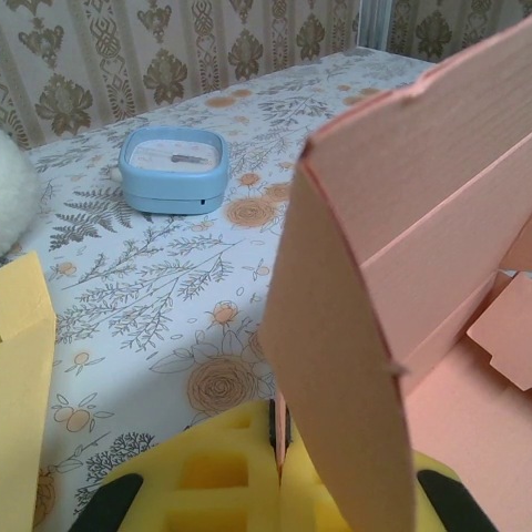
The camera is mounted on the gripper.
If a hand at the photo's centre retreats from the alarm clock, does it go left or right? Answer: right
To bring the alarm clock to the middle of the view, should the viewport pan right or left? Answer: left
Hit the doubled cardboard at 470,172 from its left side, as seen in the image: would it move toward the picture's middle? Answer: no
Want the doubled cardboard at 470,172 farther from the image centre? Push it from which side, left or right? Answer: left
